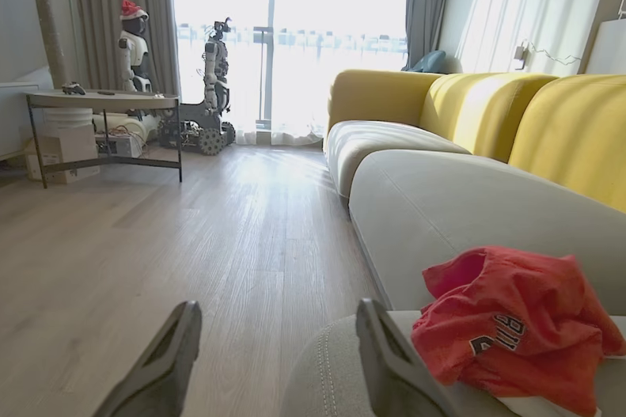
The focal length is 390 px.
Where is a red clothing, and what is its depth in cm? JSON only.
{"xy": [517, 333], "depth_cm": 26.8}
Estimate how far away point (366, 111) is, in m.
2.736
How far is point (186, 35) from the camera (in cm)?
359.1
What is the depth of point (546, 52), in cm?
187.4
